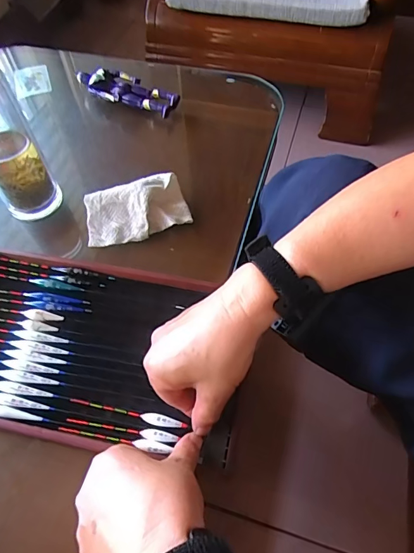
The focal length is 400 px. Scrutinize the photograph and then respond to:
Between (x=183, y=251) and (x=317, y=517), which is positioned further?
(x=317, y=517)

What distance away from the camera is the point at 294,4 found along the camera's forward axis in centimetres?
97.7

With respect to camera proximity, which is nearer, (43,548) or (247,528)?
(43,548)

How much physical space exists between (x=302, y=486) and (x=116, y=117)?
2.399 ft

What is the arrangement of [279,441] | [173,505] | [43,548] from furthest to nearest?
[279,441] > [43,548] > [173,505]

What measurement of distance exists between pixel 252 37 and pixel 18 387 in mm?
1107

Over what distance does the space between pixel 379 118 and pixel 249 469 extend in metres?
1.009

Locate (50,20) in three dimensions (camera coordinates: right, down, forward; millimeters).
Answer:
(-693, -1135, 1754)

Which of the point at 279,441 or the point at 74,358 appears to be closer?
the point at 74,358

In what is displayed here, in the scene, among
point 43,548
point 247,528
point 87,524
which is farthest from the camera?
point 247,528

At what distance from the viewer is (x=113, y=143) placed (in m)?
0.618

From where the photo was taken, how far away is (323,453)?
30.66 inches

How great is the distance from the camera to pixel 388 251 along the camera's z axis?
0.293 m

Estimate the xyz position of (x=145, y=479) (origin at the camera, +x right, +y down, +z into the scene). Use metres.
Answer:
(-0.039, 0.130, 0.261)

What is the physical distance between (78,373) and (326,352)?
0.851 feet

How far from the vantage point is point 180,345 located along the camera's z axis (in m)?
0.310

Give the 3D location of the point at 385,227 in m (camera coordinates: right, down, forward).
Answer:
(0.128, -0.035, 0.286)

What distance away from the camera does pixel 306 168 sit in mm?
395

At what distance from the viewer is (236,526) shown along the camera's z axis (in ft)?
2.338

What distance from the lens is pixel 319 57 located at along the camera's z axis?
1.071 metres

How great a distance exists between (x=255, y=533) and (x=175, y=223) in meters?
0.567

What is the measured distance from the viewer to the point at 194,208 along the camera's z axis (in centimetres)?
51.0

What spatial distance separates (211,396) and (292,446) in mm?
547
